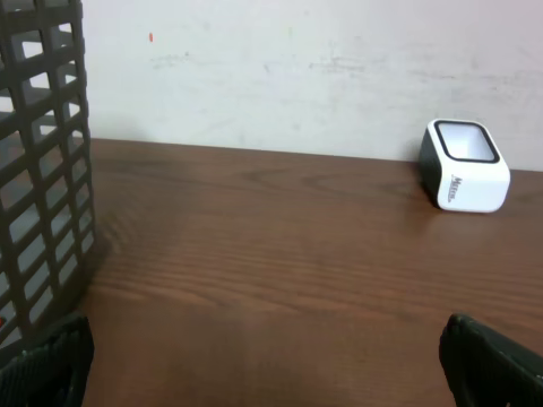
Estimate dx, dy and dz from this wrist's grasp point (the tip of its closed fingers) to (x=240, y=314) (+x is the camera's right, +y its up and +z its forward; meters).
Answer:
(-0.024, -0.062, 0.219)

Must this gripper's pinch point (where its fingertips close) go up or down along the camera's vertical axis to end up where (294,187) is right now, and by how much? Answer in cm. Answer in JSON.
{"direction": "up", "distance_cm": 5.6}

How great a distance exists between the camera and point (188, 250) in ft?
1.253

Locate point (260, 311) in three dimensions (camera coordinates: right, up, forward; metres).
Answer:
(-0.009, -0.094, 0.318)

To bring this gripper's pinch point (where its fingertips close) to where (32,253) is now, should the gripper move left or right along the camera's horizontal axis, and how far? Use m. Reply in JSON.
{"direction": "left", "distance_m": 0.145}

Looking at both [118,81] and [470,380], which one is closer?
[470,380]

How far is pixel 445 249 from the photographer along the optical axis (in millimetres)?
412

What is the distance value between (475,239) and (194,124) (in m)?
0.434

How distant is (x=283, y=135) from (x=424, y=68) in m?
0.229

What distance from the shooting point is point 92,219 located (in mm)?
307

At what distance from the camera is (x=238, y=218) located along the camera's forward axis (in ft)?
1.434

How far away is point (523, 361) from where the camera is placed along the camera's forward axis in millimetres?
69

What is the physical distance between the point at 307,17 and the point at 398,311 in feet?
1.314

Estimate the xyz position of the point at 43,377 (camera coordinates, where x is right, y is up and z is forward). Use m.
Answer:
(-0.049, -0.037, 0.077)

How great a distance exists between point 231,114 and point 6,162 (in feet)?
1.389

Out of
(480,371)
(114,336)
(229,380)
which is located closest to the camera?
(480,371)

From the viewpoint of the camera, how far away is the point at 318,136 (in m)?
0.595

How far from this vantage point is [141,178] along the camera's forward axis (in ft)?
1.662

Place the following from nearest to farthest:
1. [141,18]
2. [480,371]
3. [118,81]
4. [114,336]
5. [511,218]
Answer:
[480,371], [114,336], [511,218], [141,18], [118,81]

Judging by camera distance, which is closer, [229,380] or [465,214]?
[229,380]

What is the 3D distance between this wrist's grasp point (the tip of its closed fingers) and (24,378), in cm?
5.2

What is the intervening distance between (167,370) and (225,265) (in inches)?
4.79

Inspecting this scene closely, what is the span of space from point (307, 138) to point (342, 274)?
0.291 metres

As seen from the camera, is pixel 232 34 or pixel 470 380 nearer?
pixel 470 380

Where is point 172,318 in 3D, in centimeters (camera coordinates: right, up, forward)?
(-8.3, -9.6, 30.6)

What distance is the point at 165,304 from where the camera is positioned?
317 mm

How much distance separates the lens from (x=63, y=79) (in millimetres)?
230
